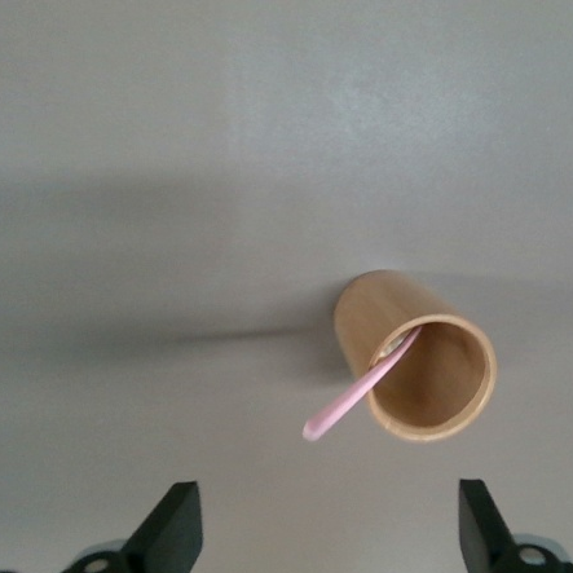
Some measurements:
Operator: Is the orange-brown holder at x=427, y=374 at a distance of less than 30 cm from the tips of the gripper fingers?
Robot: Yes
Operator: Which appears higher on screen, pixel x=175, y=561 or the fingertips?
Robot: In the picture, the fingertips appear higher than pixel x=175, y=561.
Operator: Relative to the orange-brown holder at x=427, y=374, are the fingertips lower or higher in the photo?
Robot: The fingertips are lower in the photo.
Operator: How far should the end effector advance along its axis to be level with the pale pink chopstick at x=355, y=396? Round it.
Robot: The pale pink chopstick at x=355, y=396 is 8 cm ahead.
